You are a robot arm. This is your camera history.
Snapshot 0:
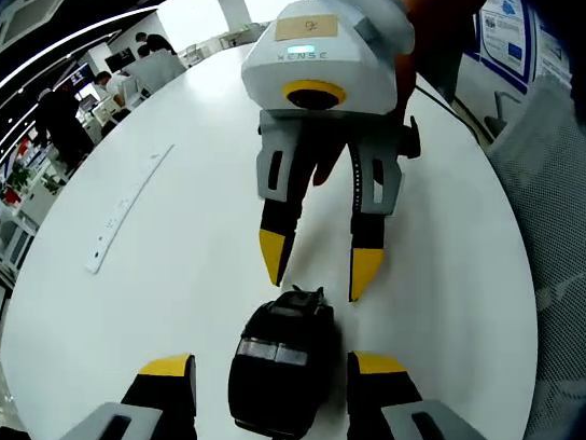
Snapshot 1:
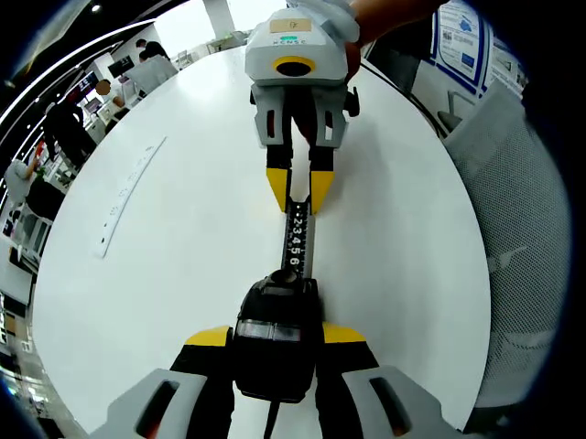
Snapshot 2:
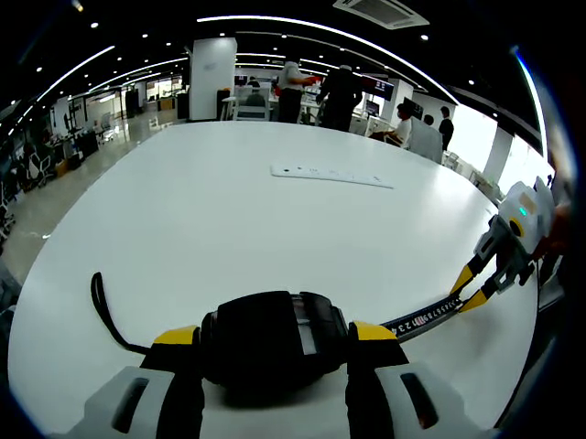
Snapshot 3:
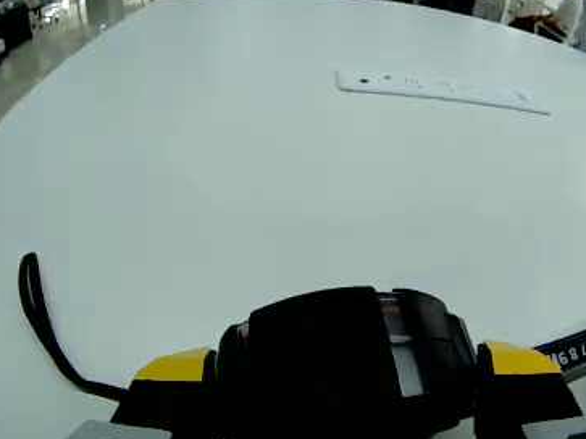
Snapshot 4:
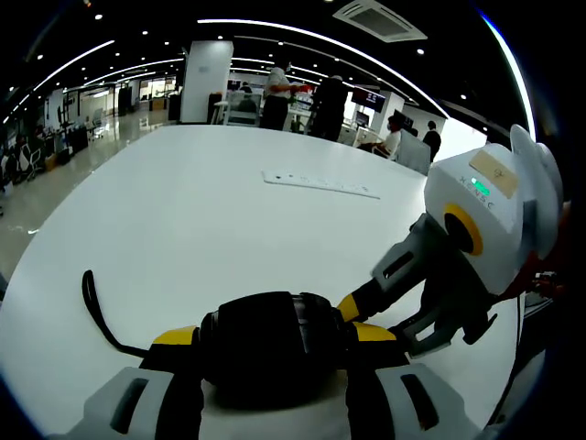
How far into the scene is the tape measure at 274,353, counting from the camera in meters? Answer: ~0.064m
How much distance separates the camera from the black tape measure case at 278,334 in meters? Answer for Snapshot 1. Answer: ~0.083m
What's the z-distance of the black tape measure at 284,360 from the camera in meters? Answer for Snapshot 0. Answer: ~0.080m
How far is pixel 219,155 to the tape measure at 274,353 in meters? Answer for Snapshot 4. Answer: ~0.442m
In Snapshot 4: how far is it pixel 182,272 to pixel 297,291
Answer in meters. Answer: ~0.116m
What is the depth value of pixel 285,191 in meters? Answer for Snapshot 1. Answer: ~0.190m
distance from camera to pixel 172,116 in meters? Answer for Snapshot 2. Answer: ~3.884m
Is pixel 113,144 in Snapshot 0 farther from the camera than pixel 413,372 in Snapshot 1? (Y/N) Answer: Y
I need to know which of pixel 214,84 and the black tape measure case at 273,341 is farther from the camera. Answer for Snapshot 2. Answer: Pixel 214,84
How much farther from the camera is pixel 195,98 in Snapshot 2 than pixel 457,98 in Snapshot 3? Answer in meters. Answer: 3.295m
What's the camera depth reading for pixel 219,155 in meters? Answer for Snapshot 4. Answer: ~0.414m
